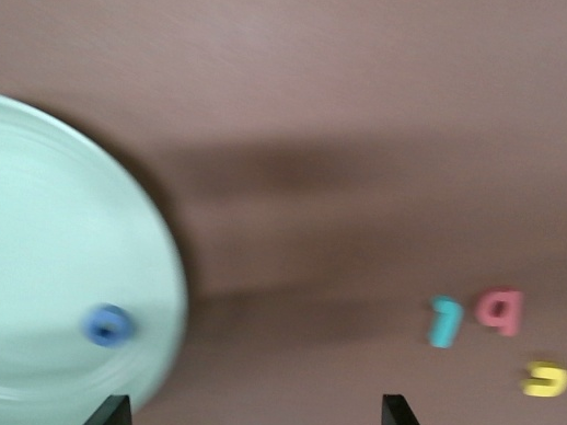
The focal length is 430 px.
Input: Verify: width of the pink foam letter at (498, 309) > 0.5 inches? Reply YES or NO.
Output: YES
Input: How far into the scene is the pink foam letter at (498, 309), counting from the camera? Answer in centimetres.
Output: Its depth is about 26 centimetres.
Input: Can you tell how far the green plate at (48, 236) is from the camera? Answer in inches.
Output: Depth: 9 inches.
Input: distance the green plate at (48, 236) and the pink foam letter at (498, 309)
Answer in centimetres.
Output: Approximately 27 centimetres.
